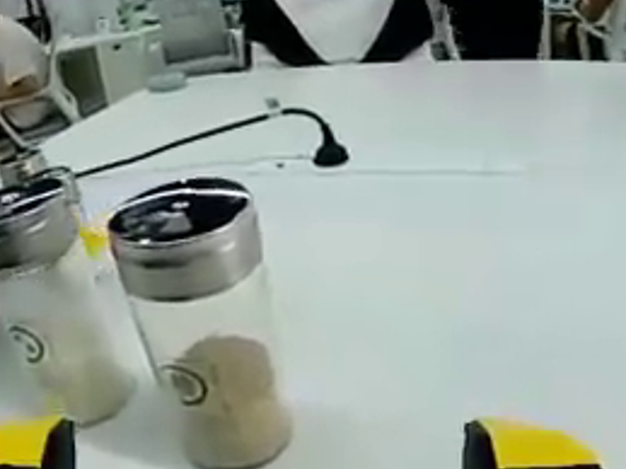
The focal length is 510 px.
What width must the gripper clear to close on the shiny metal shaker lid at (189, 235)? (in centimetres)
5 centimetres
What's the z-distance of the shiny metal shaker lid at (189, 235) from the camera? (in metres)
0.16 metres
